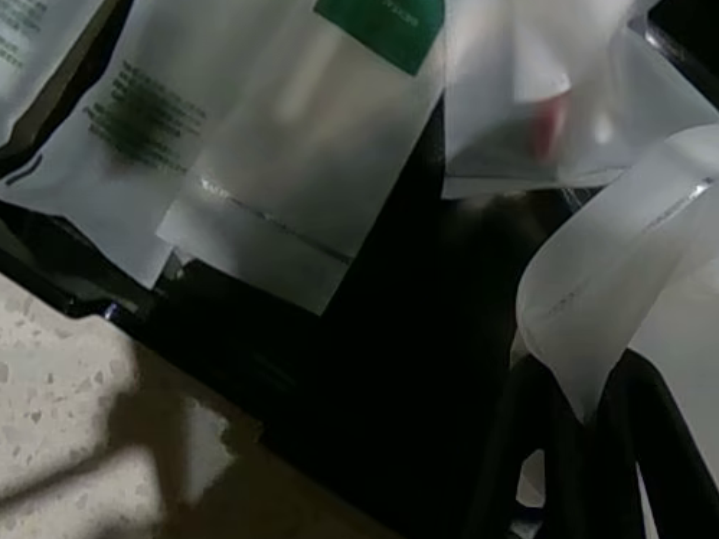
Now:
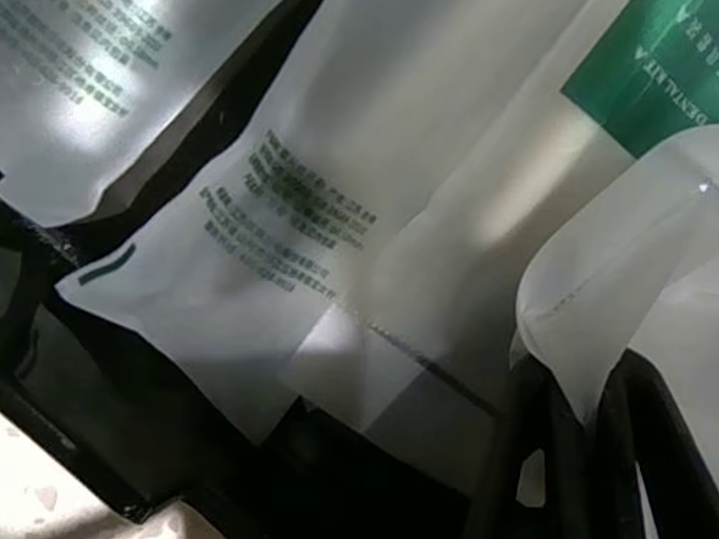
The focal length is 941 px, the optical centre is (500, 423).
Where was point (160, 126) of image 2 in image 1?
[49, 72]
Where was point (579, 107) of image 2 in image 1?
[329, 20]
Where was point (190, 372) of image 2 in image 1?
[93, 237]
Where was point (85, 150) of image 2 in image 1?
out of view
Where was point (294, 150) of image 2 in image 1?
[142, 69]
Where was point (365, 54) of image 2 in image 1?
[179, 1]
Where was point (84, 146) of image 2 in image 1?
out of view
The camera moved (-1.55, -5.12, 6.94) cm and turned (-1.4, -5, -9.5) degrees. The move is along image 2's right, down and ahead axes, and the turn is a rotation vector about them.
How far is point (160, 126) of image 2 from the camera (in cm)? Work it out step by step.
Same point in image 1: (49, 72)
Lens distortion: small
Without the rotation = (49, 72) rotated by (1.4, 5, 9.5) degrees = (205, -3)
Shift in y = -3 - 126 = -129 px
Pixels from centre = -3 - 423 = -426 px
Depth = (focal length · move down - pixels from centre · move ahead) / shift = (941 · (-5.12) - (-426) · 6.94) / (-129) = (-4817.92 - (-2956.44)) / (-129) = -1861.48 / (-129) = 14.4 cm
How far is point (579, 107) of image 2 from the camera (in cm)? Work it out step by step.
Same point in image 1: (329, 20)
Lens distortion: small
Without the rotation = (329, 20) rotated by (1.4, 5, 9.5) degrees = (481, -20)
Shift in y = -20 - 107 = -127 px
Pixels from centre = -20 - 423 = -443 px
Depth = (focal length · move down - pixels from centre · move ahead) / shift = (941 · (-5.12) - (-443) · 6.94) / (-127) = (-4817.92 - (-3074.42)) / (-127) = -1743.5 / (-127) = 13.7 cm
